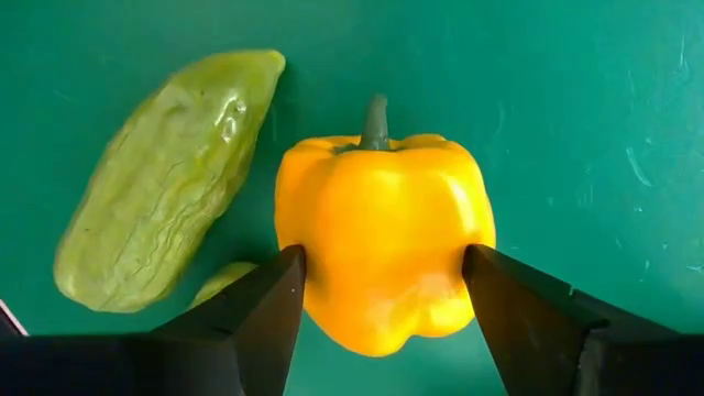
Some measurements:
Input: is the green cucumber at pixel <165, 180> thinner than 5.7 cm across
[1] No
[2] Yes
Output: 2
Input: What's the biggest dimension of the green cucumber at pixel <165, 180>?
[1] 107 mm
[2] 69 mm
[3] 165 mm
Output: 1
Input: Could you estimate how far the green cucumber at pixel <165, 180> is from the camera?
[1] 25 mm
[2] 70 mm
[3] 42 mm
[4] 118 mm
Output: 4
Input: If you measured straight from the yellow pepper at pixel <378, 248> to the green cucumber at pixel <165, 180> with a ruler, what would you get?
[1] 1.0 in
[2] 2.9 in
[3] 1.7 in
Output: 2
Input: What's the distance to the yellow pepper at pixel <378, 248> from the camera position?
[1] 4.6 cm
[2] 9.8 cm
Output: 2
